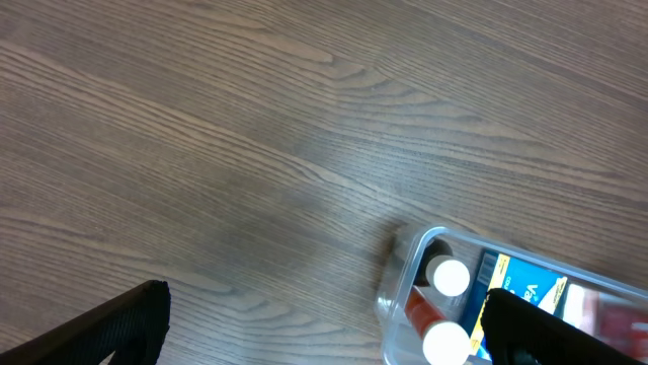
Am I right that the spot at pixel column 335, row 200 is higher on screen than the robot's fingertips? yes
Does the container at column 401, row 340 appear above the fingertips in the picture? no
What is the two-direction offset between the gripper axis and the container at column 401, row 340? 9 centimeters to the right / 25 centimeters down
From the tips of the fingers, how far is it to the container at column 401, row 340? approximately 33 centimeters
